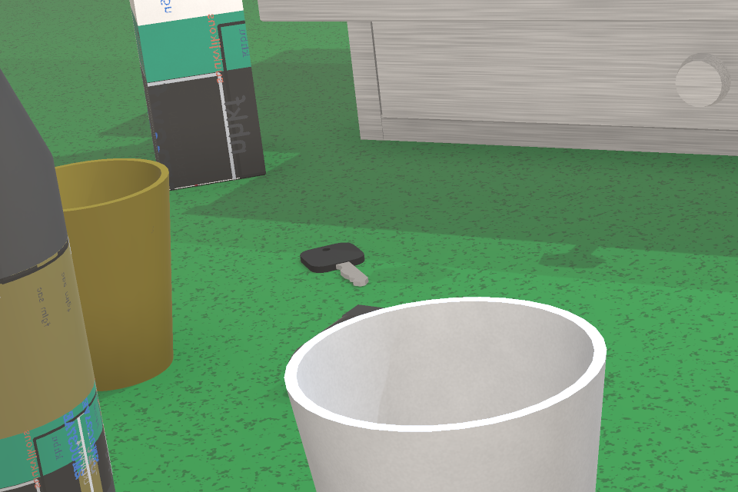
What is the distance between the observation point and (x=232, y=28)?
0.84 m

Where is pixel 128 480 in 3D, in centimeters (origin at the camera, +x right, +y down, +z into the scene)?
(-8.4, 8.2, 53.2)

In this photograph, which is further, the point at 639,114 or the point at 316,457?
the point at 639,114

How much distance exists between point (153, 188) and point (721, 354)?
22.7 centimetres

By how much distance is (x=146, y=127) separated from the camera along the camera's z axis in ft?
3.31

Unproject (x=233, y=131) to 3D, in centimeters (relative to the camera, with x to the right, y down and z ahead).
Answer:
(-7.7, -6.5, 85.9)

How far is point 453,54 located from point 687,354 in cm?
32.4

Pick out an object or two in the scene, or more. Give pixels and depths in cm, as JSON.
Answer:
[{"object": "key", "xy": [337, 260], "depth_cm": 71.2}]

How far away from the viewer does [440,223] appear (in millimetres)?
757

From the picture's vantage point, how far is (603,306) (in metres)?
0.63

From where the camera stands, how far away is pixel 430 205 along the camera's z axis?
785mm

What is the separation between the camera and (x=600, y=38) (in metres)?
0.81

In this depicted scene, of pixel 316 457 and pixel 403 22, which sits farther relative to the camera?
pixel 403 22

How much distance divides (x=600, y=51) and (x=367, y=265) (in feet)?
0.65

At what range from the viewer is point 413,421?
41.6 cm

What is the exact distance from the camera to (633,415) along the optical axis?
53.6 centimetres

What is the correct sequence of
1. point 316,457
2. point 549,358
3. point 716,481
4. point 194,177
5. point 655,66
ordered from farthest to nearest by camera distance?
1. point 194,177
2. point 655,66
3. point 716,481
4. point 549,358
5. point 316,457

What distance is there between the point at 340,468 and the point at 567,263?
345mm
